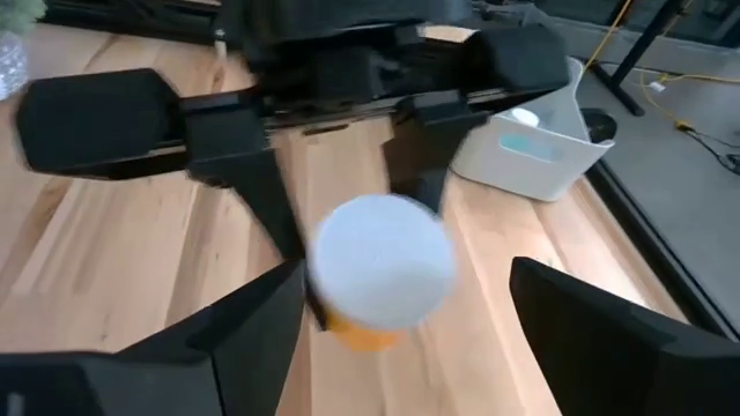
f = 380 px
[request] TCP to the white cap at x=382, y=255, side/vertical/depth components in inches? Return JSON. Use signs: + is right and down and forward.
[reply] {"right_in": -0.4, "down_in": -0.2, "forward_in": 0.1}
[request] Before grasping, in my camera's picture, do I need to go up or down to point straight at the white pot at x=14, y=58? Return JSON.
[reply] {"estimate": "up"}
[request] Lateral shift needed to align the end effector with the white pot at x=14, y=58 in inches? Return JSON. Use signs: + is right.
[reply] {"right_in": -12.2}
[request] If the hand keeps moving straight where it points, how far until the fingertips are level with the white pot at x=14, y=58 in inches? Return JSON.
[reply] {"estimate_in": 9.2}
